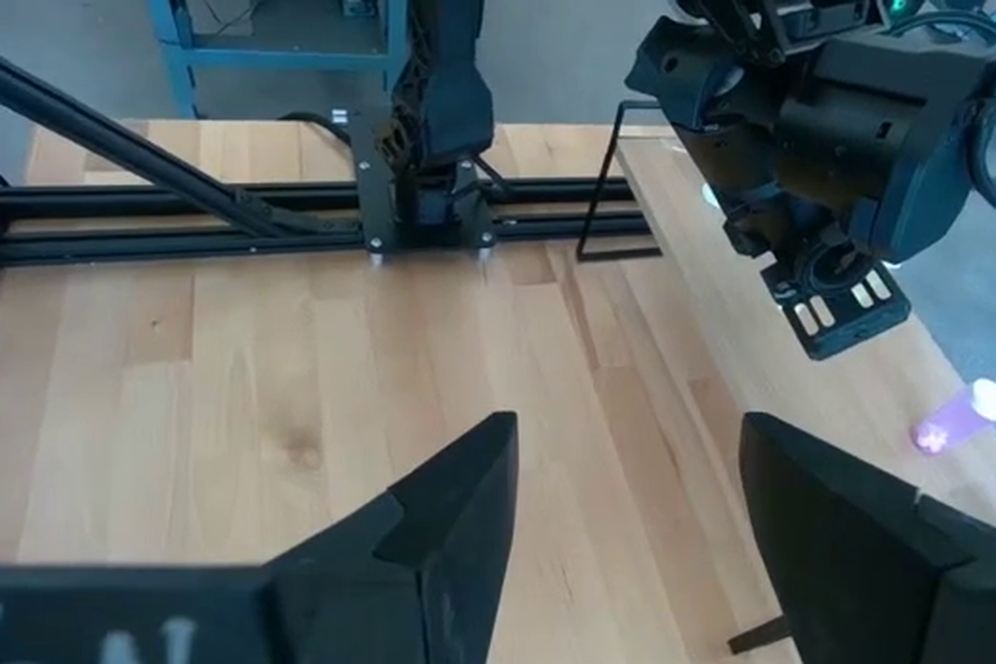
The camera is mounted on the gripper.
- the white cap located at (991,399) offset from gripper (L/R) (cm; use signs: + is right): 25.8
- jaw tips to the white cap located at (991,399) forward along the gripper's axis (cm): 24.6
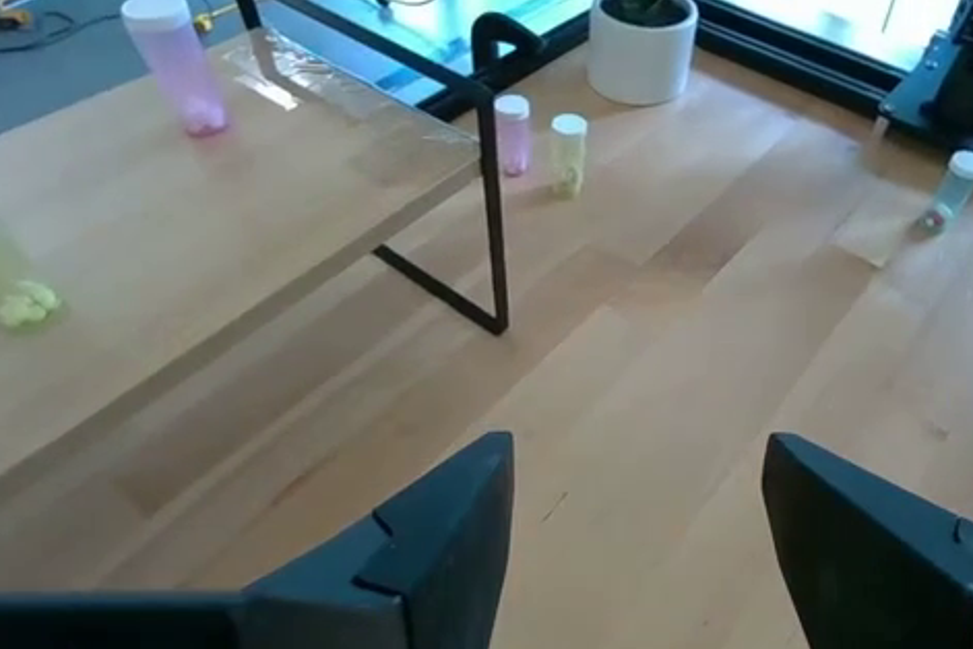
- the white ribbed cap located at (153,11) offset from gripper (L/R) (cm; positive means right): -20.3
- jaw tips to the white ribbed cap located at (153,11) forward along the gripper's axis (cm): 23.8
